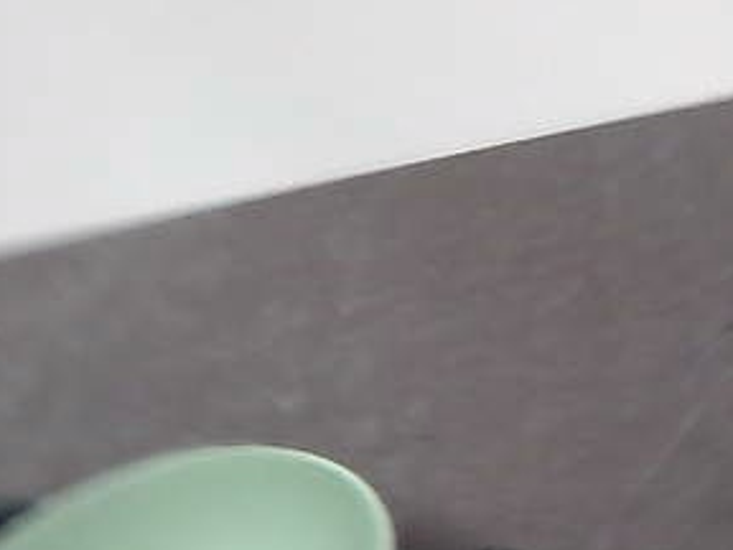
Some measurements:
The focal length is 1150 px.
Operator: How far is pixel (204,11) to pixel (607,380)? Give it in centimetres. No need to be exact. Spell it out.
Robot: Thirty-nine centimetres
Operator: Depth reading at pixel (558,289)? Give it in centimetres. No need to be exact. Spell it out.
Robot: Fifty-two centimetres
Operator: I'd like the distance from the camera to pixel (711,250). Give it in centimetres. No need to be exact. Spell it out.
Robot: Fifty-two centimetres
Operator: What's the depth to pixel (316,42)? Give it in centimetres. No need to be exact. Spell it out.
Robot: Seventy-two centimetres
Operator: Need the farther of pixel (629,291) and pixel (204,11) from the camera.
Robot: Pixel (204,11)
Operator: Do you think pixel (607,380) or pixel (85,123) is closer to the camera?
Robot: Pixel (607,380)
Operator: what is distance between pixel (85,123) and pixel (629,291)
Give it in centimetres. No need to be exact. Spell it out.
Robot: Thirty-nine centimetres
